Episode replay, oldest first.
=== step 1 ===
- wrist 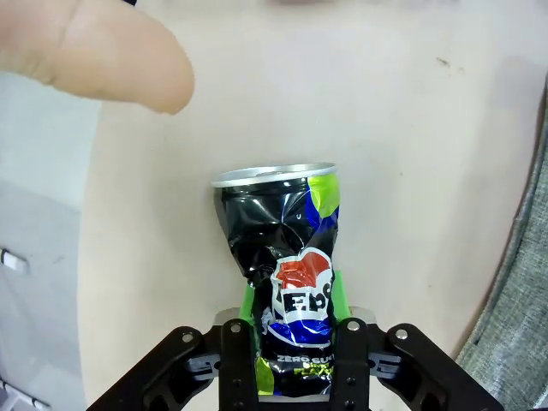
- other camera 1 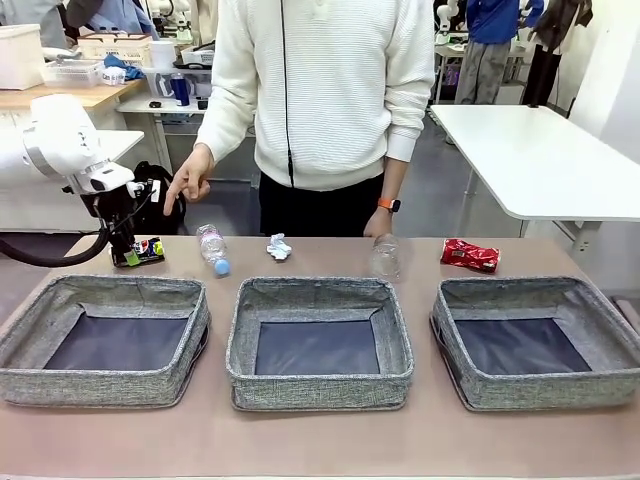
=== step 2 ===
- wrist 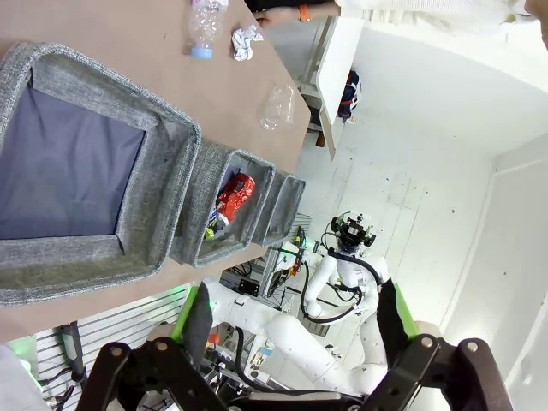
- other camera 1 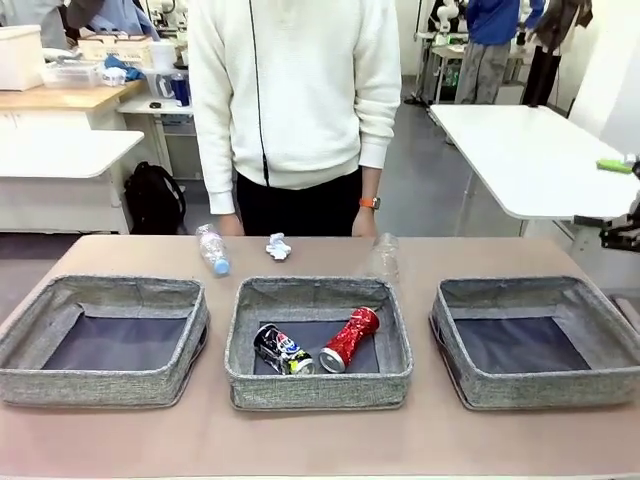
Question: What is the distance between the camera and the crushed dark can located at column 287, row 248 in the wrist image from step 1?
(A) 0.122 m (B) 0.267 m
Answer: (A) 0.122 m

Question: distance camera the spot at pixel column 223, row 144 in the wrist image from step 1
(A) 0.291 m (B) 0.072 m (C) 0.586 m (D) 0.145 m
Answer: (D) 0.145 m

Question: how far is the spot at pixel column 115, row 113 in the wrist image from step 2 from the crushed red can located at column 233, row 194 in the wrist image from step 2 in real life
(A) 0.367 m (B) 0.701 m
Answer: (A) 0.367 m

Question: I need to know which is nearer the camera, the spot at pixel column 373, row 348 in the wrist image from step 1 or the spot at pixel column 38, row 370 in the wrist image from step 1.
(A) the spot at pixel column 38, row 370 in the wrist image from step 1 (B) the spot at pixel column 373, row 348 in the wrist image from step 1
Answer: (B) the spot at pixel column 373, row 348 in the wrist image from step 1

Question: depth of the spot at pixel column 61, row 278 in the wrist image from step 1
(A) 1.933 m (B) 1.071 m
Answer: (B) 1.071 m

